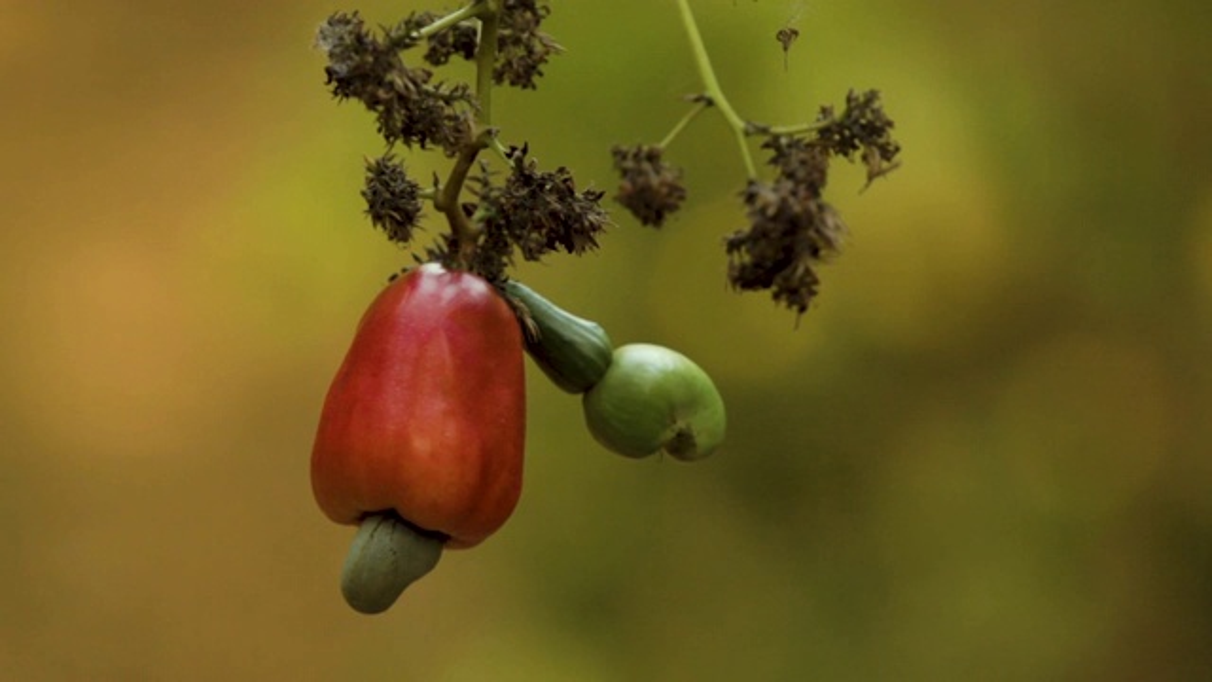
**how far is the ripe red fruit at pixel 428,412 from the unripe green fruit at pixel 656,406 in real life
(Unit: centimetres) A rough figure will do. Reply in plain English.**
Around 6 cm.

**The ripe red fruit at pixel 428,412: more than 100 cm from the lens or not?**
no

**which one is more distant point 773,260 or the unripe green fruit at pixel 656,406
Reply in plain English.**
Looks like the unripe green fruit at pixel 656,406.

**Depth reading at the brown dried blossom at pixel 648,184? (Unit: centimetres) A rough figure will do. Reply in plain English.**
Around 54 cm.

